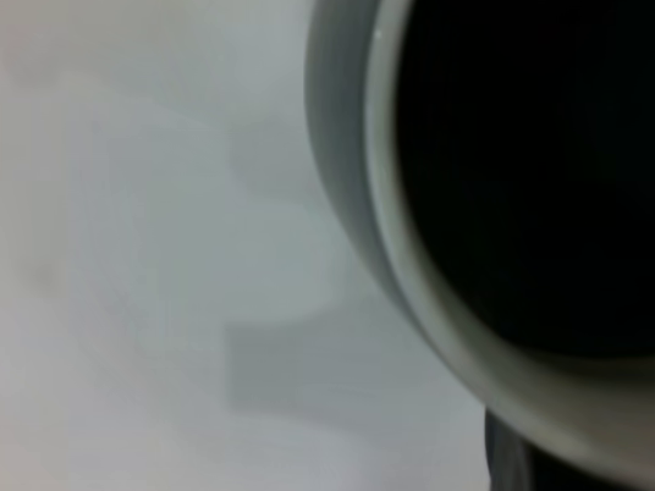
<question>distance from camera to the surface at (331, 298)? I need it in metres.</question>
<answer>around 0.190 metres</answer>
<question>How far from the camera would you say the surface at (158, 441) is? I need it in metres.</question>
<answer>around 0.198 metres</answer>
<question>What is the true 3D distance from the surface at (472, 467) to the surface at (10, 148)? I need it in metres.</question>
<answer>around 0.145 metres</answer>
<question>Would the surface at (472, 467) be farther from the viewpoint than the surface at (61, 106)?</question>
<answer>yep</answer>
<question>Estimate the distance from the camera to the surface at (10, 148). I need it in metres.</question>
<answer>around 0.178 metres</answer>
